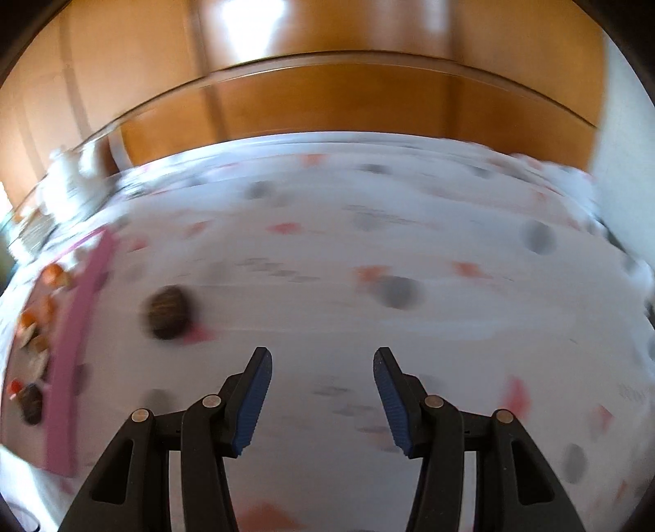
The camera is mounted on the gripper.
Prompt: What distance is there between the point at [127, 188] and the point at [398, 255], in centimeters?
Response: 54.4 cm

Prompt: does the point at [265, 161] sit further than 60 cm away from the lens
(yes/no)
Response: No

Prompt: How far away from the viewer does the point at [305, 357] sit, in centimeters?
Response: 15.1 cm

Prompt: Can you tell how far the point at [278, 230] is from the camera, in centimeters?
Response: 23.4 cm

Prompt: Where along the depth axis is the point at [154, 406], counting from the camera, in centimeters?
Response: 12.6 cm

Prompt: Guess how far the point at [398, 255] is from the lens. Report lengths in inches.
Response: 7.9 in

